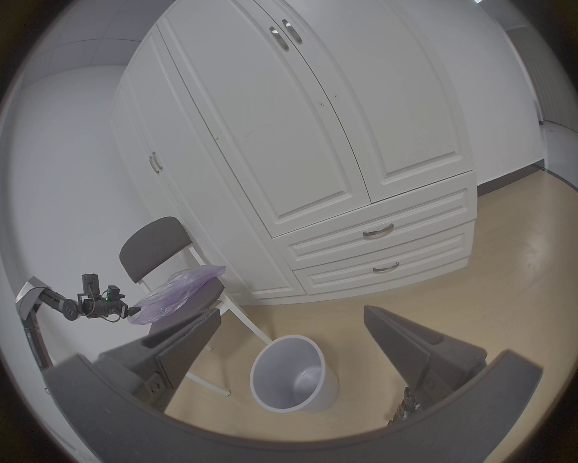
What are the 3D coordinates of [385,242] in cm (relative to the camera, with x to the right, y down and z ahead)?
(35.0, 3.5, 50.6)

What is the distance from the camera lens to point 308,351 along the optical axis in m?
0.43

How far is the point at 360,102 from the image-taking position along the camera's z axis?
32.8 cm

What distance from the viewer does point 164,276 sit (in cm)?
97.1

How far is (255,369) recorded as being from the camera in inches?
14.65

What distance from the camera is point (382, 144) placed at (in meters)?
0.37

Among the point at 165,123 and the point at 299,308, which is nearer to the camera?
the point at 165,123

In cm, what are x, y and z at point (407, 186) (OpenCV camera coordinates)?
(36.9, -14.3, 40.3)

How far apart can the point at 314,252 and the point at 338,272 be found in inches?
5.77

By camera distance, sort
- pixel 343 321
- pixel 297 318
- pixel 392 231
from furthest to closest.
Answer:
1. pixel 297 318
2. pixel 343 321
3. pixel 392 231

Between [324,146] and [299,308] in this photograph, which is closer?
[324,146]

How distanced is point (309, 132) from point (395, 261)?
0.56 meters

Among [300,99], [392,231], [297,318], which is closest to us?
[300,99]

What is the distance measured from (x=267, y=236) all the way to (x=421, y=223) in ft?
1.93

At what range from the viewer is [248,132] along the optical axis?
0.45 meters

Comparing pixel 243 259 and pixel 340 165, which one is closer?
pixel 340 165

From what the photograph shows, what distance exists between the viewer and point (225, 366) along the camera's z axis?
2.107 ft

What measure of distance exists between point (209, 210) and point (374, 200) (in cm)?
67.1

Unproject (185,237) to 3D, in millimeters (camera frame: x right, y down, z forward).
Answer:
(-541, 29, 727)

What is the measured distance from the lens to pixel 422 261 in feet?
1.65

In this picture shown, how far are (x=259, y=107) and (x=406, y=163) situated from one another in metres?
0.48

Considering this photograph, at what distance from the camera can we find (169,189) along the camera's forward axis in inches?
26.58

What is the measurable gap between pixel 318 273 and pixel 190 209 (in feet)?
2.28
